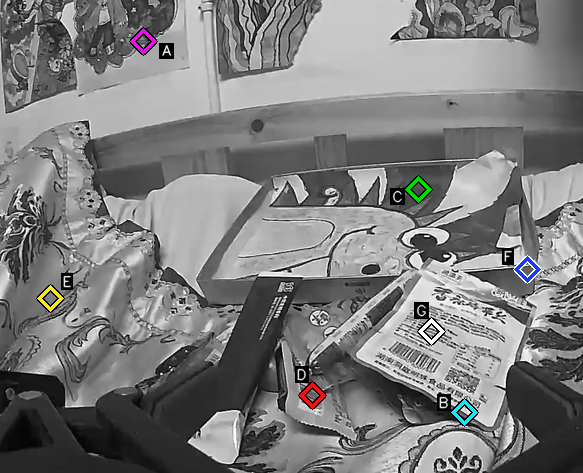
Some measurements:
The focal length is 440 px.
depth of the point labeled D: 28 cm
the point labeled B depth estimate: 21 cm
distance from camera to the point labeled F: 34 cm
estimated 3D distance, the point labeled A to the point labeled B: 77 cm
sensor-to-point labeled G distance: 28 cm
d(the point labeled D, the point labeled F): 22 cm
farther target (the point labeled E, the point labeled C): The point labeled C
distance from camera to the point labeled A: 72 cm
